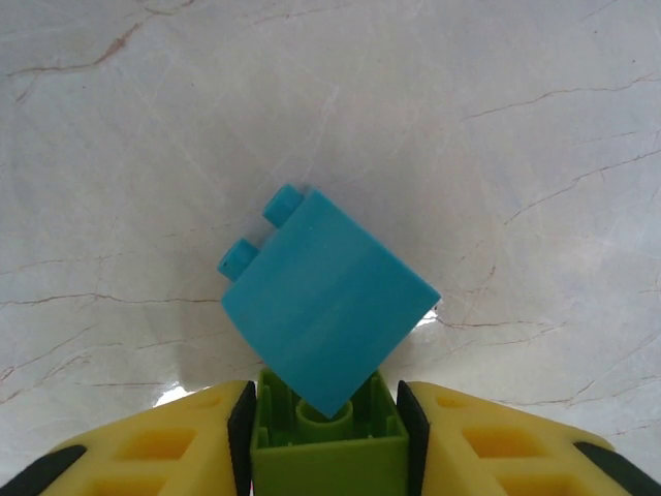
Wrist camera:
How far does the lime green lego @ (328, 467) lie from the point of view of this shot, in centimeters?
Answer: 7.5 cm
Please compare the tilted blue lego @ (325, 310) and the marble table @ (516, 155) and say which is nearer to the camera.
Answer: The tilted blue lego
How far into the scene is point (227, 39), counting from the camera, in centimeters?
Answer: 8.8 cm
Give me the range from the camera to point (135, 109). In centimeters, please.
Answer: 8.9 cm
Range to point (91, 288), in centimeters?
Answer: 9.7 cm
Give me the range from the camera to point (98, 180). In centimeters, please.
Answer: 9.1 cm
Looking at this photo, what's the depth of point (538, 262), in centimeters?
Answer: 10.9 cm
